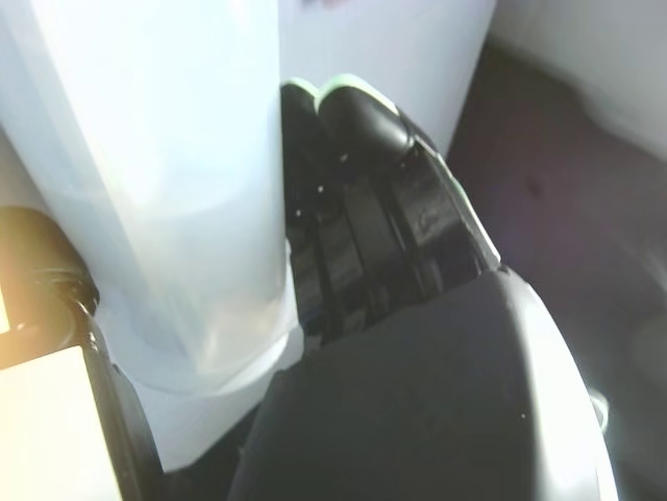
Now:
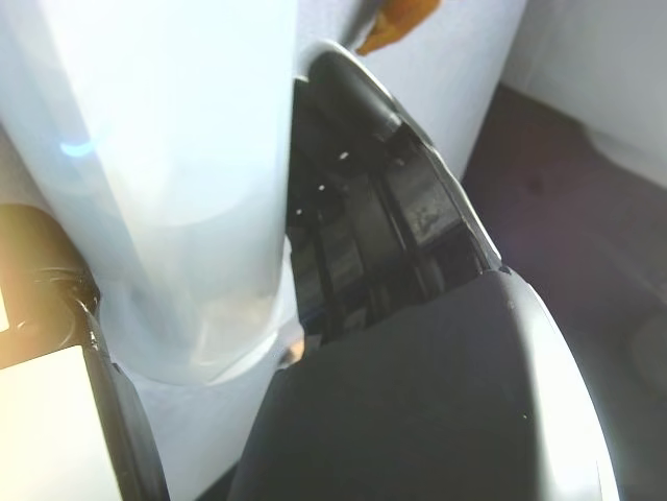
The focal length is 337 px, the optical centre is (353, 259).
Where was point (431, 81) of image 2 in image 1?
[408, 43]
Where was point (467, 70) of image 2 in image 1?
[446, 31]
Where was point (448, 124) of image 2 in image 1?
[430, 89]
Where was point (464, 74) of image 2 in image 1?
[443, 35]
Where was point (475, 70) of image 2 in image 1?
[456, 31]
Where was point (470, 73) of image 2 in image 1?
[450, 34]
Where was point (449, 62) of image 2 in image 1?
[426, 22]
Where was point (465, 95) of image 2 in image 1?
[446, 58]
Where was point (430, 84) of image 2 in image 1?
[407, 45]
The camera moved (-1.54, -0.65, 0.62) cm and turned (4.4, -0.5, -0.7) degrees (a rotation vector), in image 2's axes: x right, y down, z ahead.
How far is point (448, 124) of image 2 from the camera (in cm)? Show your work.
In image 1: (430, 89)
Lens distortion: small
With the camera's turn undone = (430, 89) rotated by (-4.4, 0.5, 0.7) degrees = (432, 121)
Shift in x = 432 - 448 = -16 px
Pixels from centre = 432 - 353 = 79 px
Depth = (focal length · move right - pixels from centre · move ahead) / shift = (337 · (-1.54) - 79 · 0.62) / (-16) = (-518.98 - 48.98) / (-16) = -567.96 / (-16) = 35.5 cm
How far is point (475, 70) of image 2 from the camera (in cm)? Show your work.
In image 1: (456, 31)
Lens distortion: small
With the camera's turn undone = (456, 31) rotated by (-4.4, 0.5, 0.7) degrees = (457, 68)
Shift in x = 457 - 475 = -18 px
Pixels from centre = 457 - 353 = 104 px
Depth = (focal length · move right - pixels from centre · move ahead) / shift = (337 · (-1.54) - 104 · 0.62) / (-18) = (-518.98 - 64.48) / (-18) = -583.46 / (-18) = 32.4 cm
